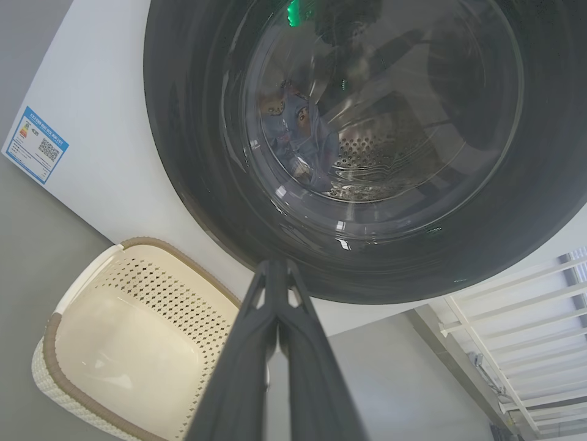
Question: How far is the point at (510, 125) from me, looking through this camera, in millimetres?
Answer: 304 mm

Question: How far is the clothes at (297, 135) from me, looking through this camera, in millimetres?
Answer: 455 mm

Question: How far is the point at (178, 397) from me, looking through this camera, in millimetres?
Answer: 484 mm

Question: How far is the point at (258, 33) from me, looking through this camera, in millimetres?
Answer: 294 mm

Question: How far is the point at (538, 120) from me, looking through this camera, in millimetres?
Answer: 283 mm

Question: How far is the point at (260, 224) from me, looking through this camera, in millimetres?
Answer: 387 mm

